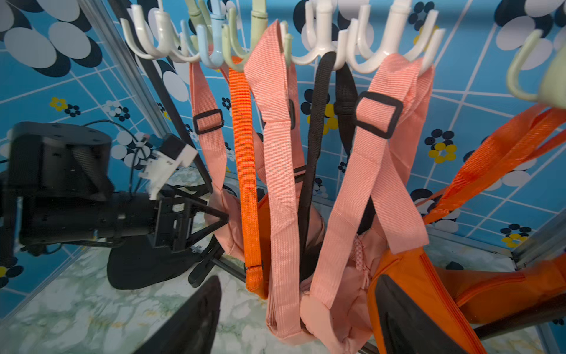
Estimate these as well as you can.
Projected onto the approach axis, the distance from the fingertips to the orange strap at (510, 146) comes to 10.0 centimetres.
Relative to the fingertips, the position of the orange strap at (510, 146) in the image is higher.
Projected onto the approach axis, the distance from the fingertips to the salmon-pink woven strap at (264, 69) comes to 14.6 centimetres.
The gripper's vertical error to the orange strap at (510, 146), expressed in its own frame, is 3.1 centimetres up.
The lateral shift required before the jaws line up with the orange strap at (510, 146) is 18.4 centimetres to the right.
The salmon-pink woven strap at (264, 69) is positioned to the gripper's left.
